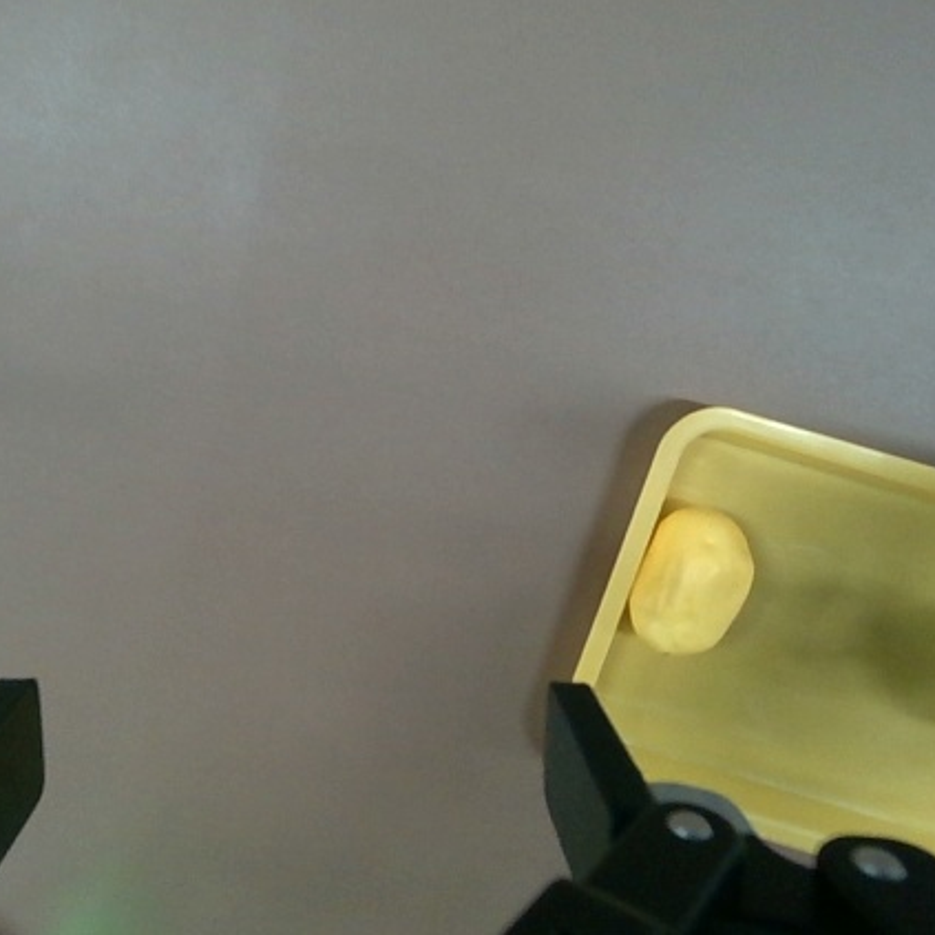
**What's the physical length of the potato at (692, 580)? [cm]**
My estimate is 9.1 centimetres.

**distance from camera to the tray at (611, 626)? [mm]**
It's 543 millimetres away.

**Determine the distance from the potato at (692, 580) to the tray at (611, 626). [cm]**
approx 6.3 centimetres

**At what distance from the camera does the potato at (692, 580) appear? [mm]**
It's 509 millimetres away.

